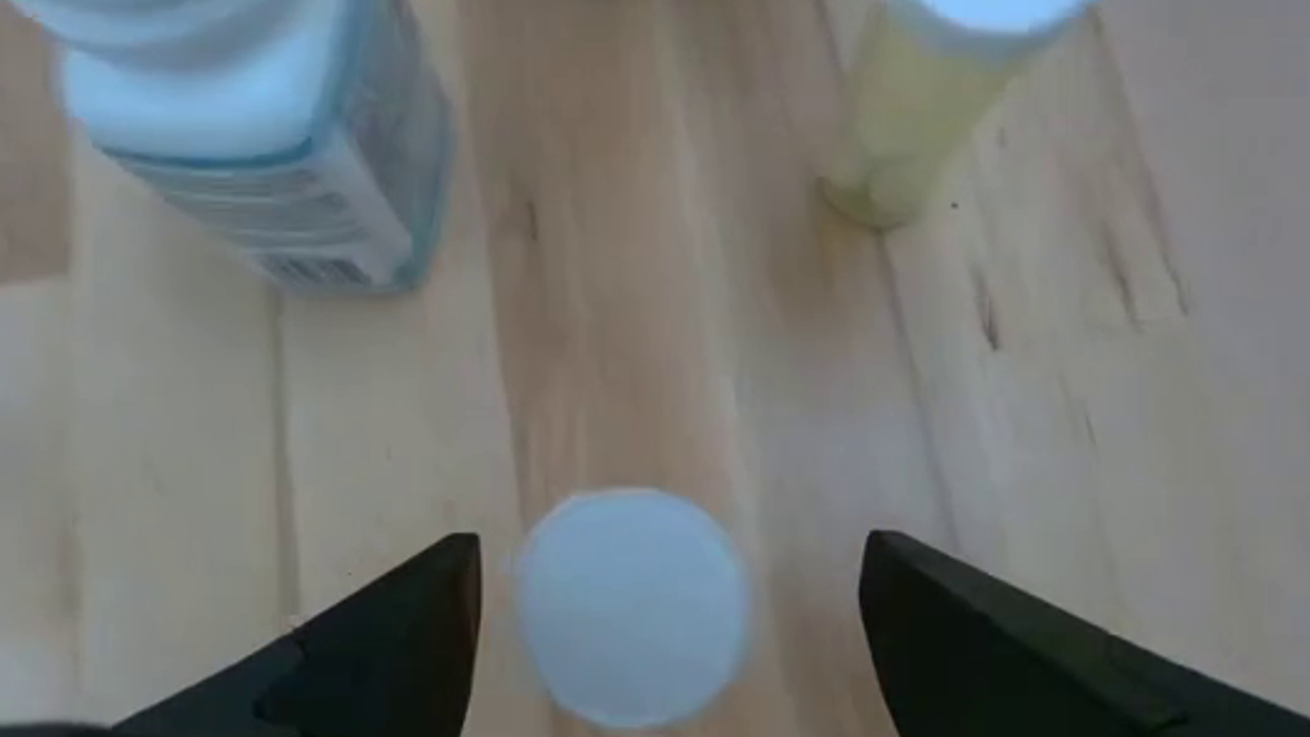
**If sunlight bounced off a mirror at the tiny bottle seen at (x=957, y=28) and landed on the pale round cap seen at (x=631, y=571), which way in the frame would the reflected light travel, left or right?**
left

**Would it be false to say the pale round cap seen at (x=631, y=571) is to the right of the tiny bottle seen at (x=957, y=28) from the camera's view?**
yes

